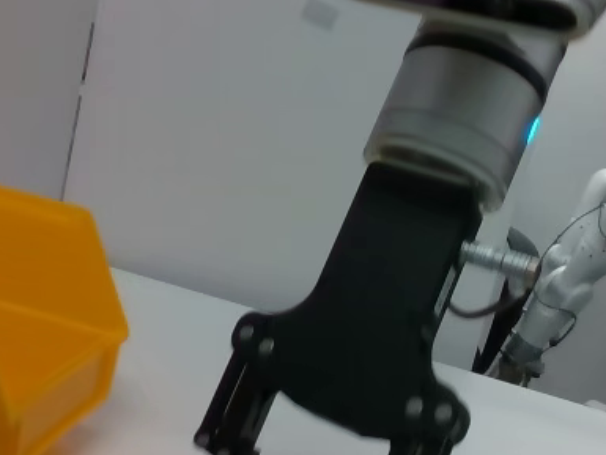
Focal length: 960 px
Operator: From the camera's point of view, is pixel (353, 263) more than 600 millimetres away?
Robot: nope
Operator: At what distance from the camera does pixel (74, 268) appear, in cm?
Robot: 51.0 centimetres
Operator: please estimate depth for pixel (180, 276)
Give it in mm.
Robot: 890 millimetres
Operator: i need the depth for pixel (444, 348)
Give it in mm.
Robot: 867 millimetres
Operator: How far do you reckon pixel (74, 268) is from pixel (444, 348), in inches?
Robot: 17.5 inches
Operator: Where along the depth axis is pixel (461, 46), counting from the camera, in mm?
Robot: 345 millimetres
